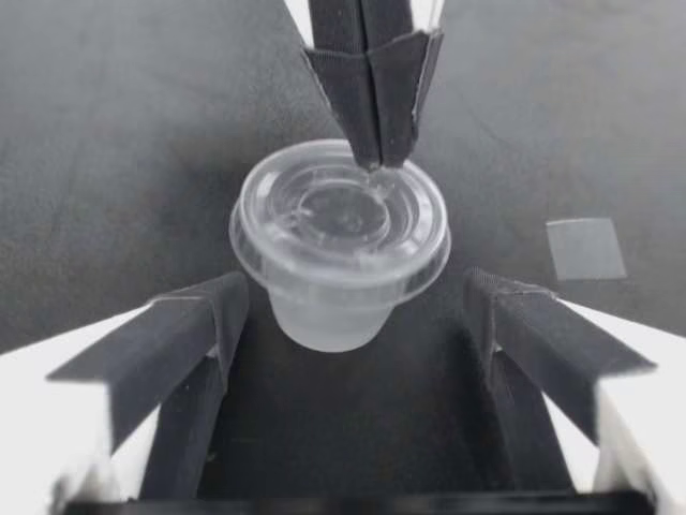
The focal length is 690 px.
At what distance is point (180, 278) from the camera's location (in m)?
0.165

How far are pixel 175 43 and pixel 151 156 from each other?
0.040 meters

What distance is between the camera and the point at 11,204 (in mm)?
173

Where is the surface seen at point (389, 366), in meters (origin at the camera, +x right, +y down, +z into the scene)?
(0.006, 0.026, 0.158)

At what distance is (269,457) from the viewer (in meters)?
0.147

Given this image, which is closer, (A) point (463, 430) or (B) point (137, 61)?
(A) point (463, 430)

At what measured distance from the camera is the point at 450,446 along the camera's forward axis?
0.150 metres

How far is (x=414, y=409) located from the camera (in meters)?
0.153

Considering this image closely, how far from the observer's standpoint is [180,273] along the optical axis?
0.544ft

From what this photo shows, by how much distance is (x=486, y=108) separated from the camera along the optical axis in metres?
0.195

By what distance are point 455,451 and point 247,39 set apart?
130 millimetres

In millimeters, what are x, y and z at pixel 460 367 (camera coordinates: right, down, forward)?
(22, 26, 158)

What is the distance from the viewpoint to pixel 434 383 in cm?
15.6

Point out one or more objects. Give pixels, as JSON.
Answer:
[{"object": "snapped-on lid", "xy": [341, 209]}]

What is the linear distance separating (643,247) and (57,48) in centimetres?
17.1
